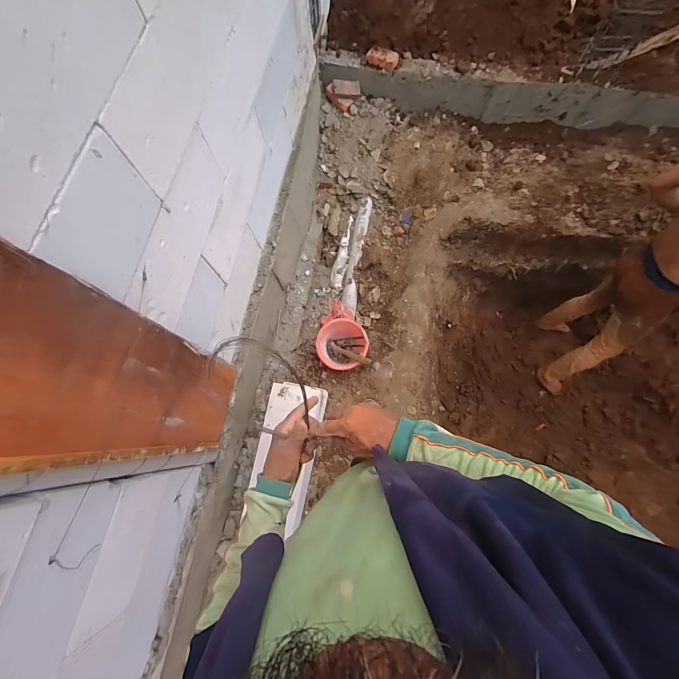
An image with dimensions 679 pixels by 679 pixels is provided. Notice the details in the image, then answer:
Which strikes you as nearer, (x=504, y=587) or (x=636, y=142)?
(x=504, y=587)

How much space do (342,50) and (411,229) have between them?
3.343ft

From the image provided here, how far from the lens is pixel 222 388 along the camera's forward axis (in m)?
1.09

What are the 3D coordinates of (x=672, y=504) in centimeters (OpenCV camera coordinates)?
(192.5, 95.4, 181.1)

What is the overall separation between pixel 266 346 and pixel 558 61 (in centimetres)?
206.0

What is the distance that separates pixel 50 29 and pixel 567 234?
1990mm

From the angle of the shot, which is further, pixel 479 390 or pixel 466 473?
pixel 479 390

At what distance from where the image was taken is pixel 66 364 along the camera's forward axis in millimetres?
511

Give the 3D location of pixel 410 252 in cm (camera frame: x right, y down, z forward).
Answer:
(39.2, -48.3, 173.5)

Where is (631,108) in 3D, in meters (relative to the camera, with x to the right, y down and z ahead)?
(1.479, -1.171, 1.587)

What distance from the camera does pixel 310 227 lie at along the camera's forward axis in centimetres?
168.9

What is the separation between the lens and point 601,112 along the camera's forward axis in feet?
5.30

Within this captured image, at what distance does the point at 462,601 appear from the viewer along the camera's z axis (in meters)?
0.18

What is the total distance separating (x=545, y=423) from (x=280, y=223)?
195.5 cm

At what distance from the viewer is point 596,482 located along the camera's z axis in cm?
191.4

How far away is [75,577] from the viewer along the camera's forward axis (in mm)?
608

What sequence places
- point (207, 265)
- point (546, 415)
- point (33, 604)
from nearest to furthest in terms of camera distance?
1. point (33, 604)
2. point (207, 265)
3. point (546, 415)

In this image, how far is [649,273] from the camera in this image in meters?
1.29

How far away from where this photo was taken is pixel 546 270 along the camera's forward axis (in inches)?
72.82

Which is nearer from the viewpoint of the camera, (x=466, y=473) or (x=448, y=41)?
(x=466, y=473)

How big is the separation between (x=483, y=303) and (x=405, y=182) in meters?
0.90

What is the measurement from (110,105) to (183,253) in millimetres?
325

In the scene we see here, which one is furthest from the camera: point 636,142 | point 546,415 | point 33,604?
point 546,415
